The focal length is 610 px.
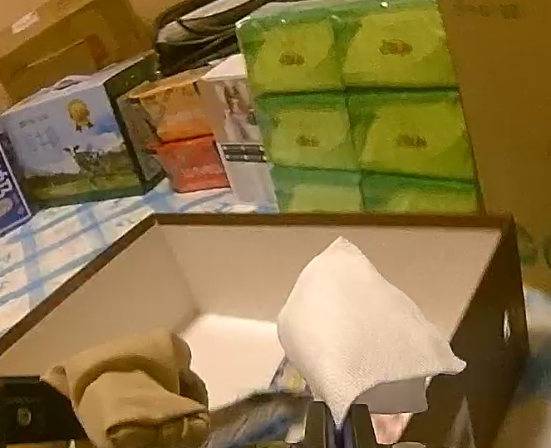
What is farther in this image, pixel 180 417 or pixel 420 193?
pixel 420 193

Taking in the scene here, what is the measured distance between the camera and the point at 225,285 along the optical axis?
57.5 cm

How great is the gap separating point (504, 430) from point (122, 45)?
153.9 centimetres

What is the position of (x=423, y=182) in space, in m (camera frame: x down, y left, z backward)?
(-0.039, -0.136, -0.563)

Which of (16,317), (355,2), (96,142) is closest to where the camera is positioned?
(355,2)

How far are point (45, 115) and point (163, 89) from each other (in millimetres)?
280

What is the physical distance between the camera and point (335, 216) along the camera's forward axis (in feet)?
1.52

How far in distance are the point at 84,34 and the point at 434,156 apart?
1323mm

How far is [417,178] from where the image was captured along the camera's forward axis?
1.860 ft

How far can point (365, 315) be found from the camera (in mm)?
155

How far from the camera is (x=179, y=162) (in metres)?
0.94

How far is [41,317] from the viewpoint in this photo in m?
0.48

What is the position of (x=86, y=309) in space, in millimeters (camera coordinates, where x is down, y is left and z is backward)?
(72, 164, -518)

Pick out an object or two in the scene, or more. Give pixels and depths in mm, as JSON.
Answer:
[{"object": "white folded tissue", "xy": [361, 332], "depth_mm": 149}]

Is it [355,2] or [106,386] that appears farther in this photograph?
[355,2]

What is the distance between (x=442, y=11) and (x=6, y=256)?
0.80m

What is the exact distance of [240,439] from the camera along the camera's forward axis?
40.4cm

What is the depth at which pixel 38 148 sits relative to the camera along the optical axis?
1066 millimetres
